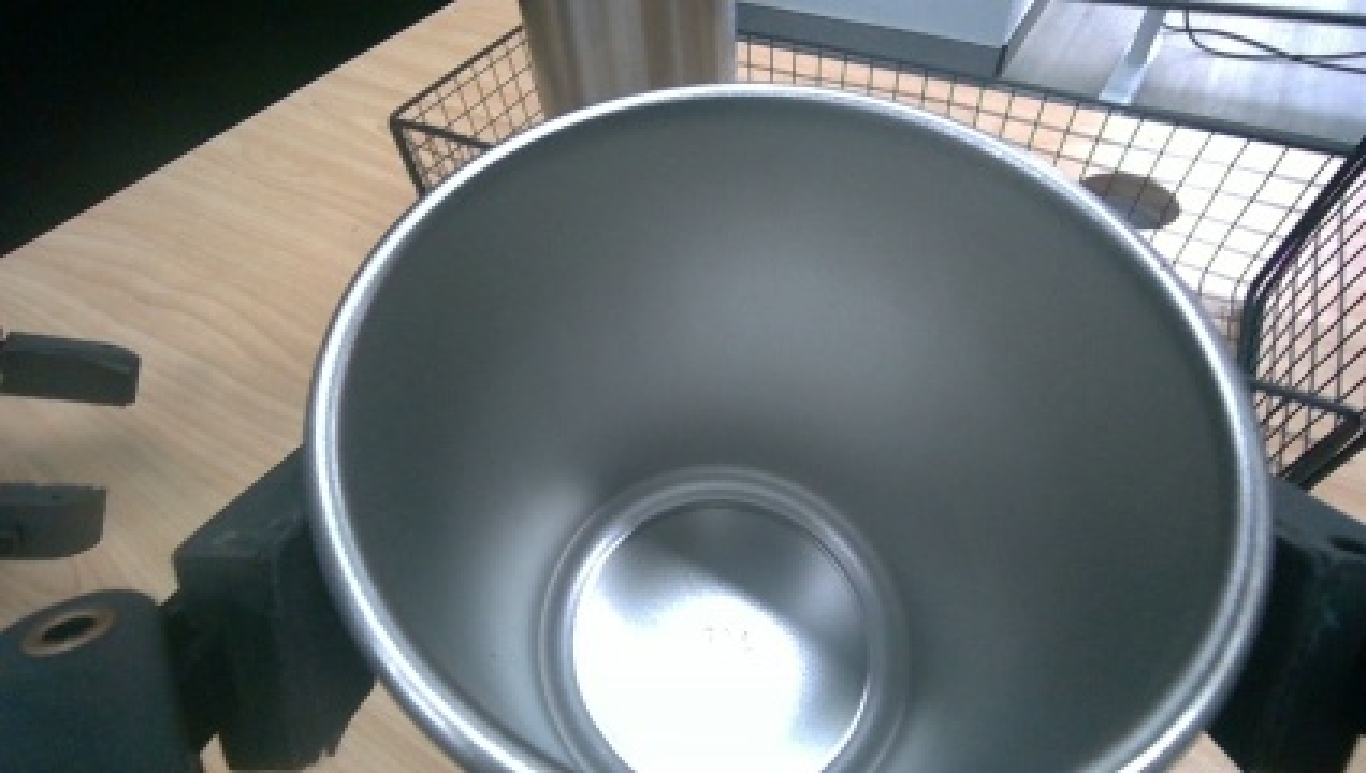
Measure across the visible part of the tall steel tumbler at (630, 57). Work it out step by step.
Actual span: about 8.1 cm
Opposite edges: (533, 57), (732, 57)
Span in the image = 732 - 533 = 199 px
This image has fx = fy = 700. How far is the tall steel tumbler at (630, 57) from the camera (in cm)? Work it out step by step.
Depth = focal length * actual span / span in the image = 700 * 8.1 / 199 = 28.5 cm
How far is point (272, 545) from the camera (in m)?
0.061
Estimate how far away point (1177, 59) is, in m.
1.667
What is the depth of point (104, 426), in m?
0.322
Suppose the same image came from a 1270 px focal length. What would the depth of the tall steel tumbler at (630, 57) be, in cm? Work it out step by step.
Depth = focal length * actual span / span in the image = 1270 * 8.1 / 199 = 51.7 cm
